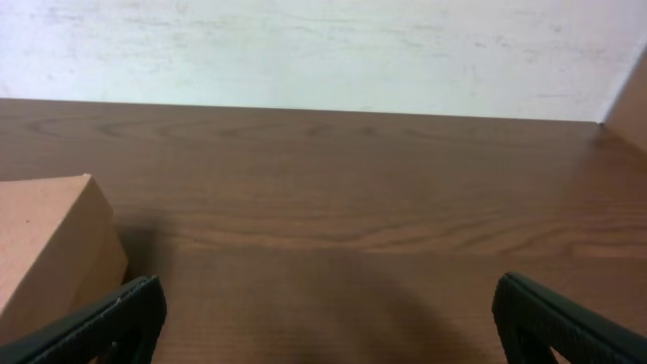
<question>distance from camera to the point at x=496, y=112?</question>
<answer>618 millimeters.</answer>
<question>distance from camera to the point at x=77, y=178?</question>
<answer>243 millimeters.</answer>
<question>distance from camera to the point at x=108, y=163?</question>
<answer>434 millimeters.</answer>
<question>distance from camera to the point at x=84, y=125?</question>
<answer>517 millimeters.</answer>
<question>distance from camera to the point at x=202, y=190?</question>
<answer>399 millimeters.</answer>
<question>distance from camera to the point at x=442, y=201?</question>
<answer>402 millimeters.</answer>
